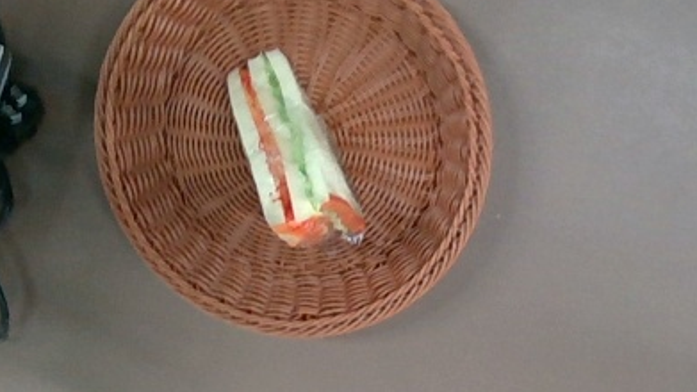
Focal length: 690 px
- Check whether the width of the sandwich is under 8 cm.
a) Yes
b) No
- a
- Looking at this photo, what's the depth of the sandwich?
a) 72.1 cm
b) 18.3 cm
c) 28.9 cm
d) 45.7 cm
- d
